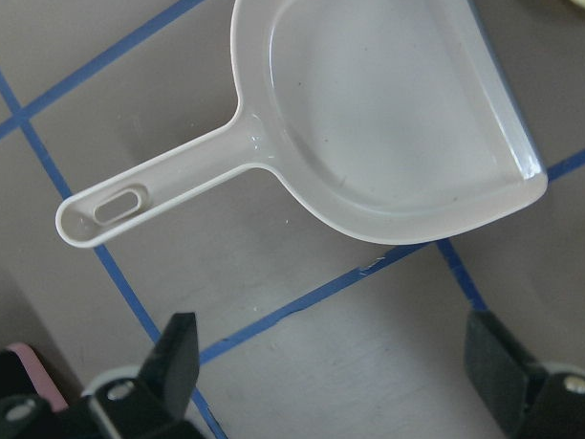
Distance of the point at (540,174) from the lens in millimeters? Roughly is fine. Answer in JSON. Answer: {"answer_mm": 309}
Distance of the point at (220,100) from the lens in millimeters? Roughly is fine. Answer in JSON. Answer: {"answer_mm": 334}
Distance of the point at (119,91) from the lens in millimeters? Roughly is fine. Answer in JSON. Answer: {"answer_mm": 342}
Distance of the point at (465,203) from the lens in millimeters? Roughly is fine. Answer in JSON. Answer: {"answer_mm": 320}
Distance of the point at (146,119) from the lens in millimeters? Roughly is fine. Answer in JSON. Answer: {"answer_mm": 343}
